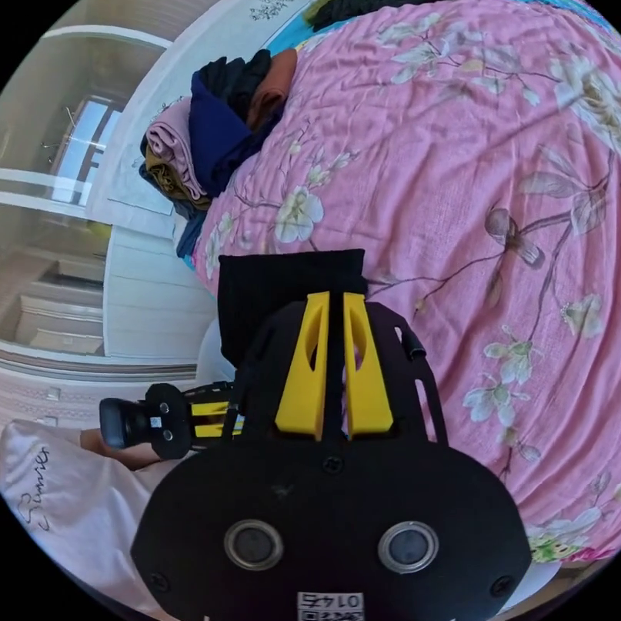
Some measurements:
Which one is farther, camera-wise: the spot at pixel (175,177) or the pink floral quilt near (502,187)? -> the spot at pixel (175,177)
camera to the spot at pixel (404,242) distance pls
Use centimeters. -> around 16.3 centimeters
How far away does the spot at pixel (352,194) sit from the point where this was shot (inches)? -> around 7.9 inches
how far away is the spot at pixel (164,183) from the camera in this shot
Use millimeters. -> around 394 millimeters
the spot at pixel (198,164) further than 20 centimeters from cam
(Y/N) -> Y
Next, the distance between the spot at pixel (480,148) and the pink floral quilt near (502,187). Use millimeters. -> around 45 millimeters
